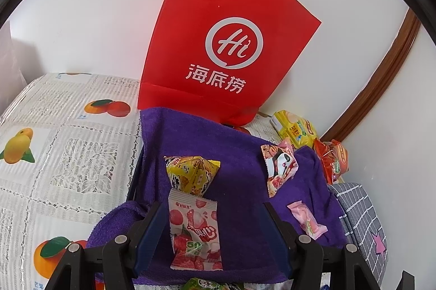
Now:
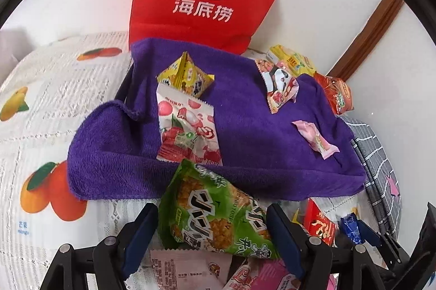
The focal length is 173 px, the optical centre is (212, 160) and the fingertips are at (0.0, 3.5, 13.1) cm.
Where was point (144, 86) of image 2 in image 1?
[153, 171]
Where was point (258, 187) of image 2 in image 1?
[248, 281]
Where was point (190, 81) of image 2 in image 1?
[199, 184]
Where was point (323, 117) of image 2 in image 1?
[317, 192]
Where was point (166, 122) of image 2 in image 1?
[177, 230]
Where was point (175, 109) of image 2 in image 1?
[185, 217]
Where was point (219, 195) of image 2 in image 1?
out of view
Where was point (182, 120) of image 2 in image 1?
[192, 231]
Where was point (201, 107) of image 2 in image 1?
[206, 205]
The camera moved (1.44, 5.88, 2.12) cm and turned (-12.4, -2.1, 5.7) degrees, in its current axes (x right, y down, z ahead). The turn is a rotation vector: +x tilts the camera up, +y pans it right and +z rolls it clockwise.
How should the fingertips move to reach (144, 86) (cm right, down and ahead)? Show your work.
Same point in image 1: (153, 171)
Lens distortion: too large to triangulate
Estimated depth ≈ 16.4 cm
Right of the camera ≈ -7.4 cm
Down from the camera ≈ -7.9 cm
Offset = (right, down, depth) - fingertips = (-7.4, -7.9, 16.4) - (0.0, 3.5, 13.1) = (-7.4, -11.4, 3.3) cm
Would the fingertips close on that exact spot? no
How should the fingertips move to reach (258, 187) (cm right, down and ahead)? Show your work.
Same point in image 1: (248, 281)
Lens distortion: too large to triangulate
Estimated depth ≈ 13.0 cm
Right of the camera = (x - centre x) * depth / focal length = (258 - 212) * 13.0 / 173 = 3.5 cm
Down from the camera = (y - centre y) * depth / focal length = (187 - 160) * 13.0 / 173 = 2.0 cm
Offset = (right, down, depth) - fingertips = (3.5, 2.0, 13.0) - (0.0, 3.5, 13.1) = (3.5, -1.5, -0.1) cm
Would the fingertips close on that exact spot? maybe
